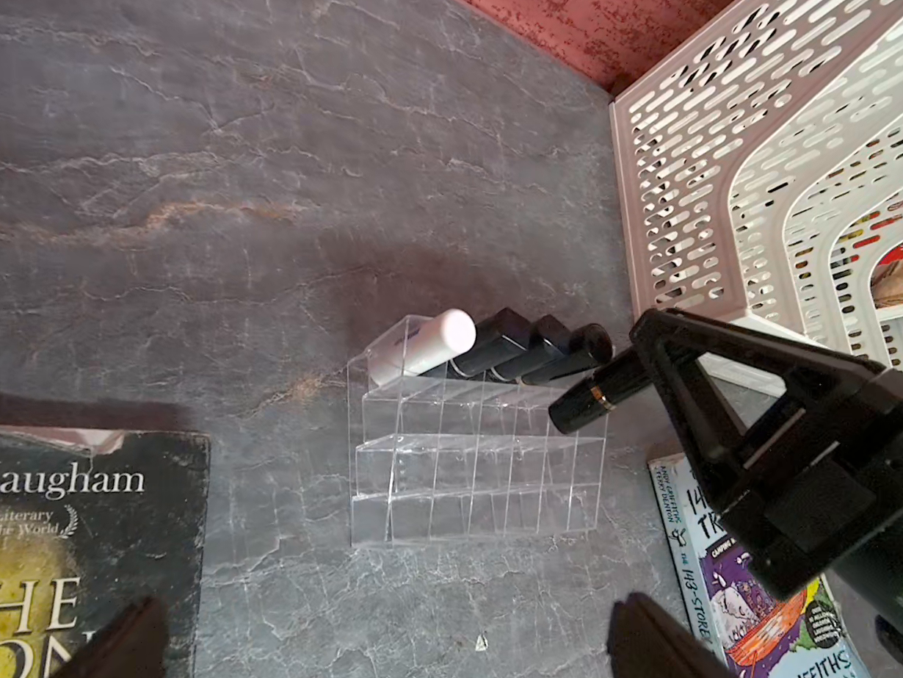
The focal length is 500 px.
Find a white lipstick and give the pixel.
(433,345)
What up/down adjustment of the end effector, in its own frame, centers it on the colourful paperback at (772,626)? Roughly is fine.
You need 257 mm down.
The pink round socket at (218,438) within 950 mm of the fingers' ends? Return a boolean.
I can't find the pink round socket in this picture.
